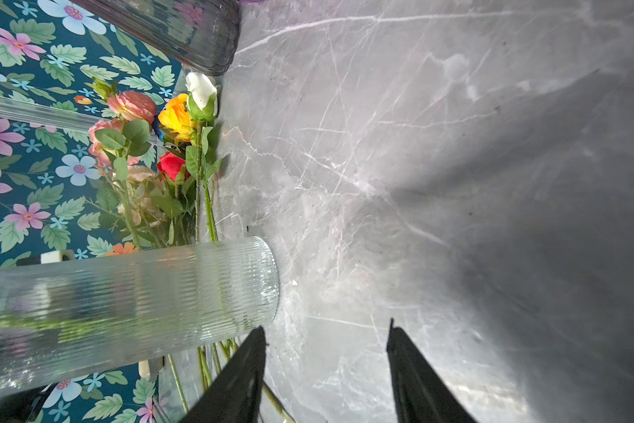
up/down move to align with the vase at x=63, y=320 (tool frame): 37 mm down
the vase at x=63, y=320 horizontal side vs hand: left
